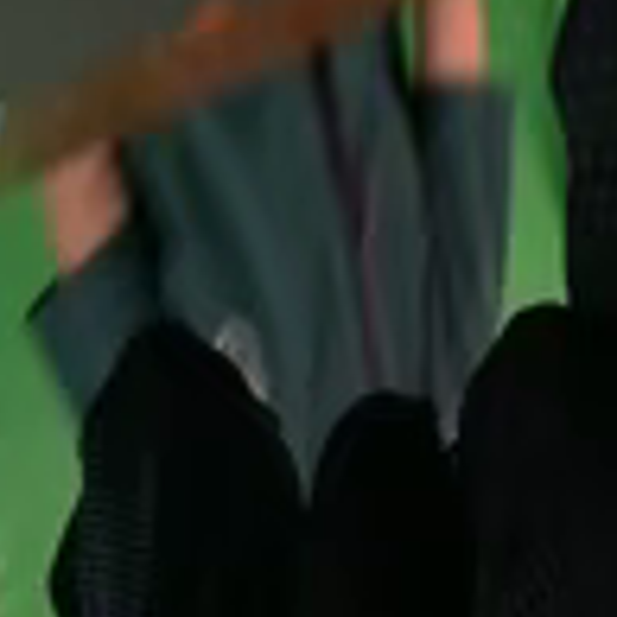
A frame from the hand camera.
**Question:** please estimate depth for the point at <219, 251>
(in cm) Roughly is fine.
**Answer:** About 83 centimetres from the camera.

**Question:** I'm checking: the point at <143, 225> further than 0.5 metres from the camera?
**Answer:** Yep

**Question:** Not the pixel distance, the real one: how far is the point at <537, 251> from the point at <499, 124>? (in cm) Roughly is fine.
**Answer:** About 53 centimetres.

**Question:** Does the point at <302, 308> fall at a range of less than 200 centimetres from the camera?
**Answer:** Yep

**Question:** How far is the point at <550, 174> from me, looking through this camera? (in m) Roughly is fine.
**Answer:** About 1.38 metres from the camera.

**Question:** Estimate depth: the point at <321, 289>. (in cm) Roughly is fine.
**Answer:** The depth is 84 centimetres.

